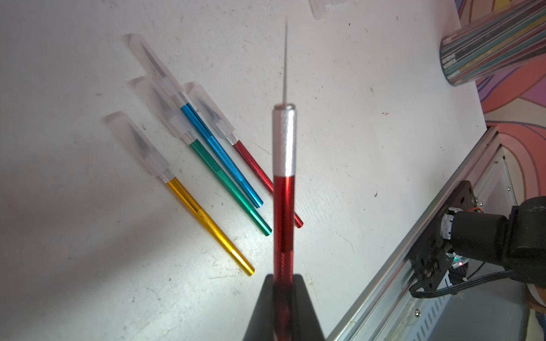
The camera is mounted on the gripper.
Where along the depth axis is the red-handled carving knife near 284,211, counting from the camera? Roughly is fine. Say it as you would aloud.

seventy-one millimetres

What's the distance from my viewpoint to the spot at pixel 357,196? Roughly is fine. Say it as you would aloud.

two hundred thirty-nine millimetres

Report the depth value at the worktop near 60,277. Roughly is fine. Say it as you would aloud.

one hundred twenty-six millimetres

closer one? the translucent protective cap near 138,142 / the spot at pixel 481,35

the translucent protective cap near 138,142

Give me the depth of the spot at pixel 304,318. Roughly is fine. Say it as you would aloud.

sixty-eight millimetres

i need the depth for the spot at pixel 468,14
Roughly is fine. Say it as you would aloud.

four hundred millimetres

